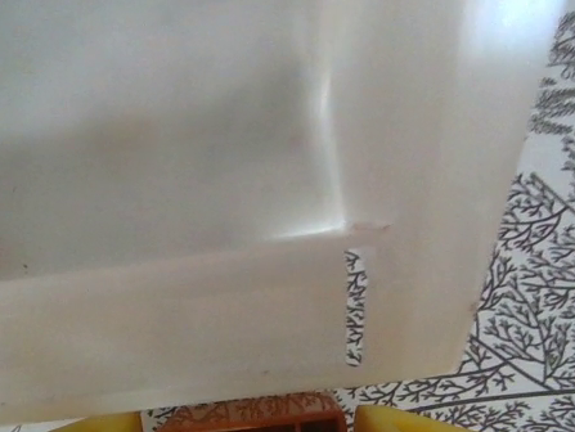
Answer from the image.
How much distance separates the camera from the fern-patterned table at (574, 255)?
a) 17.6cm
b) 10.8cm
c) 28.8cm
b

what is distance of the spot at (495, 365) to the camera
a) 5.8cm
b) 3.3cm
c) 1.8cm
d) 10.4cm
d

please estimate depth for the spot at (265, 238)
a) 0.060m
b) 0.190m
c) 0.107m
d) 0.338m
c

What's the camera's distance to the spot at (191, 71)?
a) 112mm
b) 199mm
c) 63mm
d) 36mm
a

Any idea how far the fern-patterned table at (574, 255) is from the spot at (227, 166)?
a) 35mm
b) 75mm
b

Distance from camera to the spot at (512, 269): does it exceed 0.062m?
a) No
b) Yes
b

